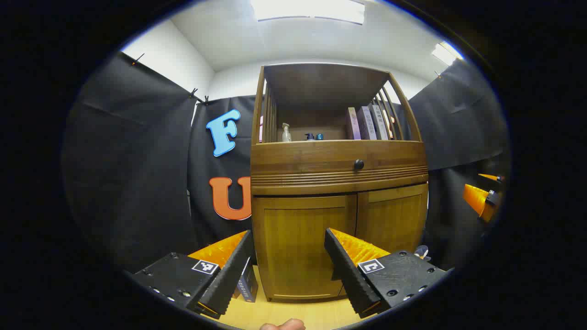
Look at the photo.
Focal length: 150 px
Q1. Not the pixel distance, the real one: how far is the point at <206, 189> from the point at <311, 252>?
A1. 0.711 meters

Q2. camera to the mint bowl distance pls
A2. Can't see any mint bowl

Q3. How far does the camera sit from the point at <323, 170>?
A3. 0.351 meters

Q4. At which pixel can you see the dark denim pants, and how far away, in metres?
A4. Can't see any dark denim pants

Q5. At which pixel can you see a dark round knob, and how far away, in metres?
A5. <358, 164>, 0.342 meters

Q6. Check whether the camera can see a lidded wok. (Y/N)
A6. N

